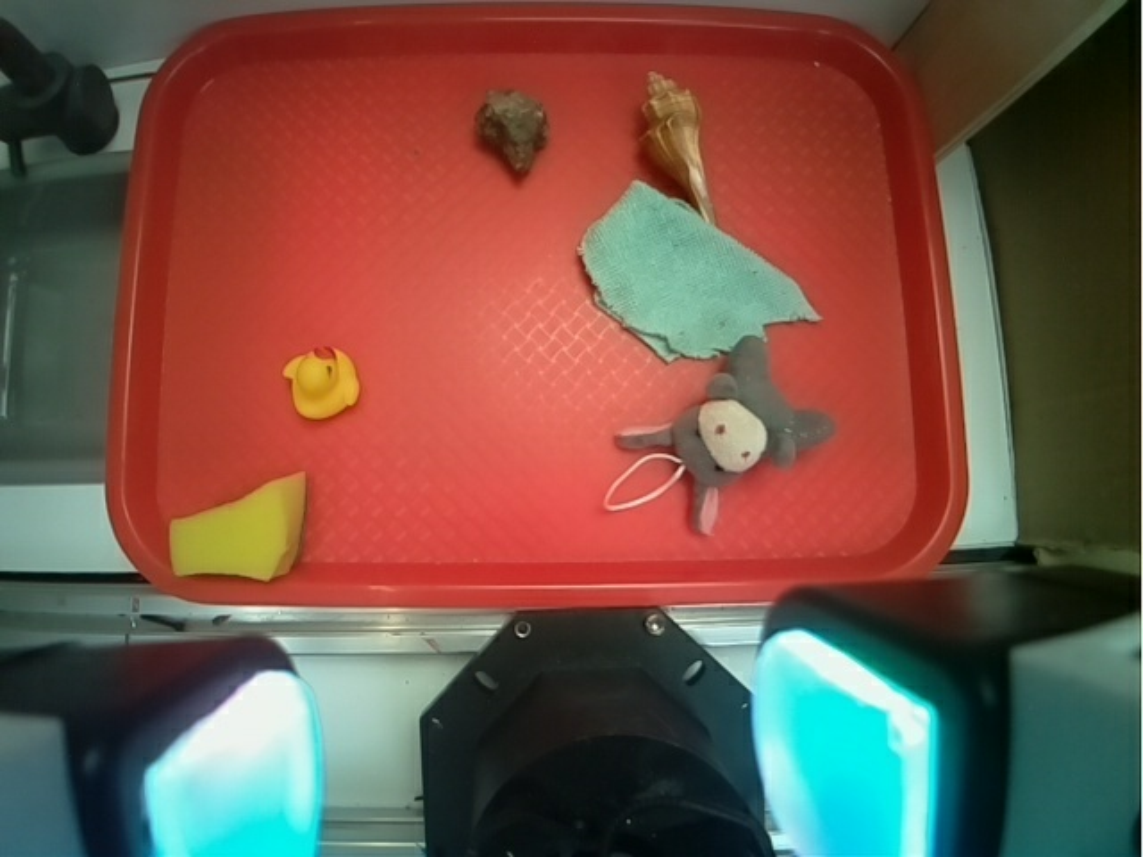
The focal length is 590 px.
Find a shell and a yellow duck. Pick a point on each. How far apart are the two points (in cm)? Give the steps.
Shell: at (675, 127), depth ≈ 27.7 cm
Yellow duck: at (320, 381), depth ≈ 27.7 cm
Difference in the image plane ≈ 20.9 cm
Depth difference = 27.7 - 27.7 = 0.0 cm
Distance = √(difference in the image plane² + depth difference²) = √(20.9² + 0.0²) = 20.9 cm
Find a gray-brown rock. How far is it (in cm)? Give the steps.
Position in the image: (513, 131)
Opposite edges: (478, 108), (543, 149)
Apparent size = √((543 - 478)² + (149 - 108)²) = 77 px
True size ≈ 3.7 cm
Distance = focal length × true size / apparent size = 590 × 3.7 / 77 = 28.4 cm
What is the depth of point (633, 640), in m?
0.268
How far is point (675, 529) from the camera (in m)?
0.289
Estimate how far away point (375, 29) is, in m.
0.291
